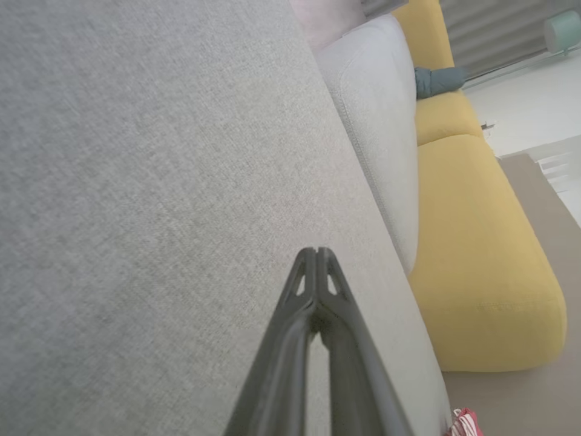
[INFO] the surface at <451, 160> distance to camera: 127.9 centimeters
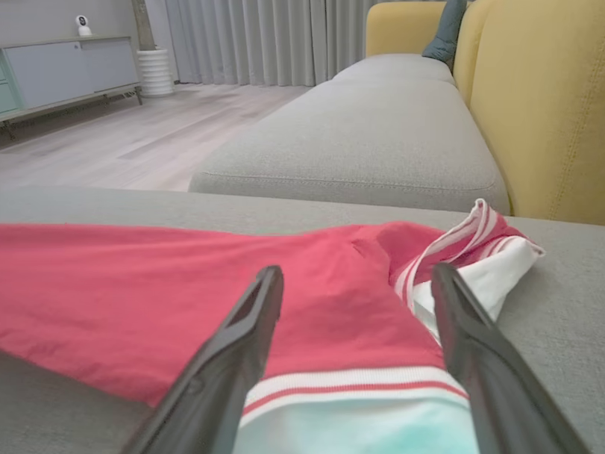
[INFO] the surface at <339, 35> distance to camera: 339.1 centimeters
